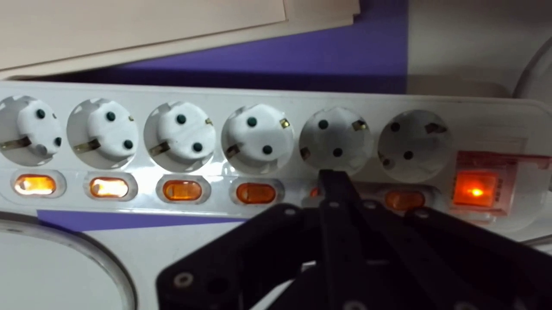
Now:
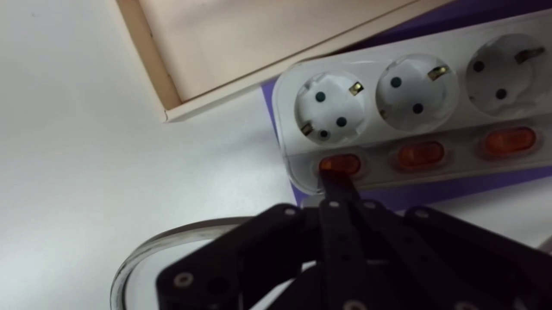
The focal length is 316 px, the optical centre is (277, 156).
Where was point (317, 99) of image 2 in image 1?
[38, 115]
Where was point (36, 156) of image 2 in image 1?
out of view
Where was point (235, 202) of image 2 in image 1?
out of view
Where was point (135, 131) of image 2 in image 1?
out of view
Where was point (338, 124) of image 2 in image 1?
[55, 143]
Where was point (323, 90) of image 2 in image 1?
[43, 108]
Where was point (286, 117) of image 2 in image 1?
out of view
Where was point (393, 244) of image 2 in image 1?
on the gripper
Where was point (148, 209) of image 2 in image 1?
out of view
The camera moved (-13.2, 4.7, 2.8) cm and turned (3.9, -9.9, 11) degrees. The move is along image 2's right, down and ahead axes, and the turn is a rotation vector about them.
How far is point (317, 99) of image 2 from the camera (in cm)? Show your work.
Same point in image 1: (38, 115)
Lens distortion: small
With the camera's turn undone = (38, 115) rotated by (-3.9, 9.9, -11) degrees = (114, 176)
Disparity in x = 114 - 317 = -203 px
Pixels from centre = 114 - 277 = -163 px
Depth = (focal length · move right - pixels from centre · move ahead) / disparity = (316 · (-13.2) - (-163) · 2.8) / (-203) = (-4171.2 - (-456.4)) / (-203) = -3714.8 / (-203) = 18.3 cm
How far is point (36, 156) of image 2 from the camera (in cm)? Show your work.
Same point in image 1: out of view, so can't triangulate
Depth ≈ 24.3 cm
